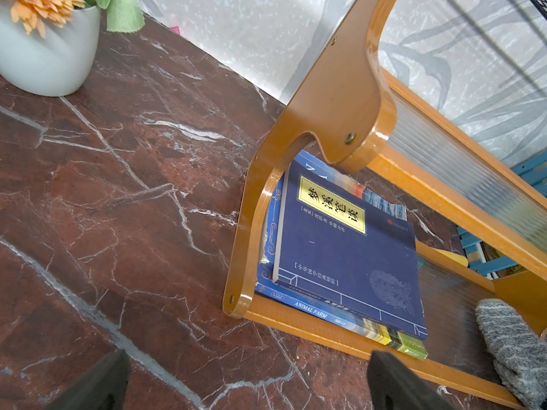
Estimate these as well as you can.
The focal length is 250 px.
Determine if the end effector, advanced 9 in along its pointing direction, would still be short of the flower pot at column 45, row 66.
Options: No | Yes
No
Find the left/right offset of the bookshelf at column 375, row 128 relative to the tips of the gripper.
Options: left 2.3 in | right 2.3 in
right 2.3 in
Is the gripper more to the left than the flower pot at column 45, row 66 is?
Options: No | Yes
No
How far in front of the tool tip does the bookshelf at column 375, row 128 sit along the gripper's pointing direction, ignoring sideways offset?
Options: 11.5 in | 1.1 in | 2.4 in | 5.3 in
2.4 in
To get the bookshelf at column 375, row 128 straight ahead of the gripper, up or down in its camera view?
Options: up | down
up
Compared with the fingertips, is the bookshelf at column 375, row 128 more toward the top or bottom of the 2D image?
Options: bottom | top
top
